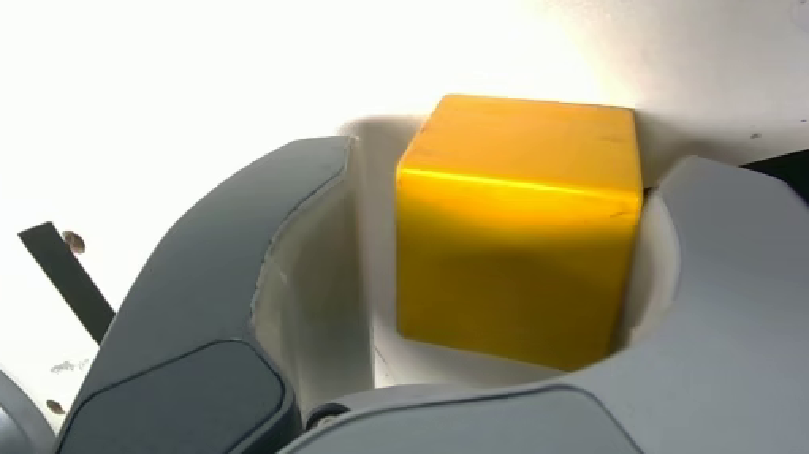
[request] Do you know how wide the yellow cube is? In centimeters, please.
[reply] Roughly 3.9 centimeters.
